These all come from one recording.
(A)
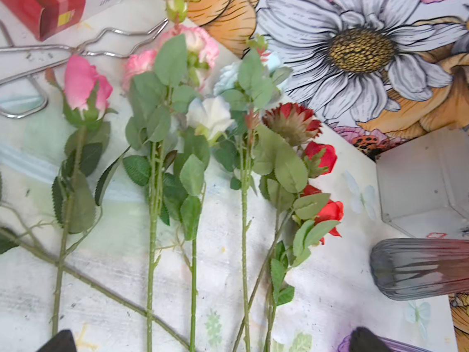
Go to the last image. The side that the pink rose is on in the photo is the left.
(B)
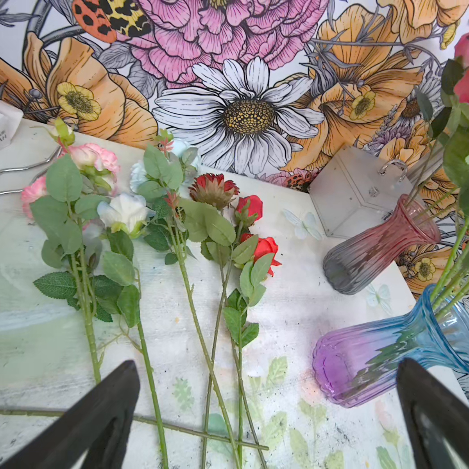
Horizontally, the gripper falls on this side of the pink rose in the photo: right
